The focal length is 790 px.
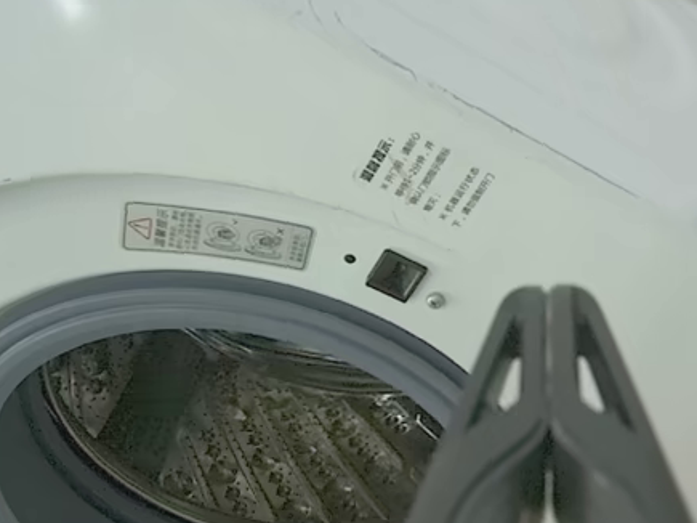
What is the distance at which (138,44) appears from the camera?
1.013 ft

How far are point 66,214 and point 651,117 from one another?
0.925 feet

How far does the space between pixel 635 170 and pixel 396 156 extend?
104mm

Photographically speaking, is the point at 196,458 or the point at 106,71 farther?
the point at 196,458

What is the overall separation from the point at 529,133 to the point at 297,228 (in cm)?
11.7

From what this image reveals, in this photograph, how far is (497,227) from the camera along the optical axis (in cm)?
32.5

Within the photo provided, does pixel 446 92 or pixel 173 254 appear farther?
pixel 173 254

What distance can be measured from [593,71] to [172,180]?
21.5 centimetres

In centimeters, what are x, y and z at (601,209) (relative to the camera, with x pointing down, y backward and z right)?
(-2.2, -31.3, 10.2)

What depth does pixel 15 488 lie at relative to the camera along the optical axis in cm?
53.9

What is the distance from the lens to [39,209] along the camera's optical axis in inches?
15.13

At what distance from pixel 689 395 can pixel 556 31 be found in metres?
0.210

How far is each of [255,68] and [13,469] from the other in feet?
1.128

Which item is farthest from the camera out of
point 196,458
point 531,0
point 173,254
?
point 196,458

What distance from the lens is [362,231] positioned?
1.193 ft

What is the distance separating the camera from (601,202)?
311 millimetres

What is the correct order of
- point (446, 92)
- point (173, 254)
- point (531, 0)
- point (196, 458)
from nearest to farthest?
point (446, 92)
point (173, 254)
point (531, 0)
point (196, 458)

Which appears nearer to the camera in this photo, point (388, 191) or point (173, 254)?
point (388, 191)

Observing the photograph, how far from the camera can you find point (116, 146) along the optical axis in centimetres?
33.6

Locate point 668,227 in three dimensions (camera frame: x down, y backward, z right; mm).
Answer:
(-15, -313, 132)

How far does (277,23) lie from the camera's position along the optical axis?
0.964 feet

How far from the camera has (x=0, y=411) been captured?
0.486 m

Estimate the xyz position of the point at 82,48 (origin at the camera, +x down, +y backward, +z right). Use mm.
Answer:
(-77, -314, -93)
